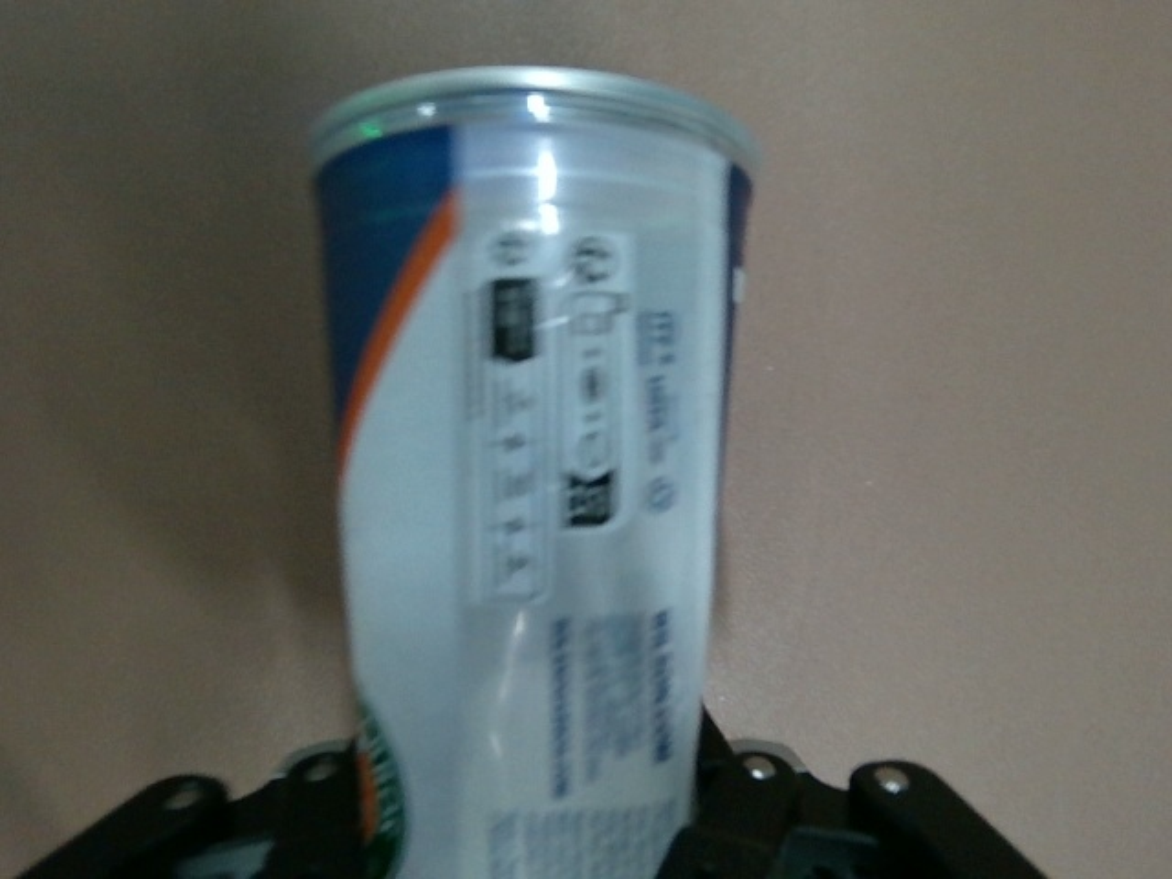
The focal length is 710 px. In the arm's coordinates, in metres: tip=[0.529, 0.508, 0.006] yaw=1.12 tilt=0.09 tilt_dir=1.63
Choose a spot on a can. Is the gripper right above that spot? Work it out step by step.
Can: pixel (535, 224)
Spot straight below the gripper: (543, 697)
Gap right in the image ≈ -0.001 m
Gap up in the image ≈ 0.093 m
Image right, in the arm's axes = (cos(yaw), sin(yaw)) = (cos(1.12), sin(1.12)) = (0.436, 0.900)
Image up, in the arm's axes = (-sin(yaw), cos(yaw)) = (-0.900, 0.436)
Move = gap right * image right + gap up * image up = -0.001 * (0.436, 0.900) + 0.093 * (-0.900, 0.436) = (-0.084, 0.040) m
New position = tip + move = (0.529, 0.508) + (-0.084, 0.040) = (0.445, 0.548) m
Length of the move = sqrt((-0.084)^2 + 0.040^2) = 0.093 m
Lined up (within 0.02 m)? 0.093 >= 0.02, so no
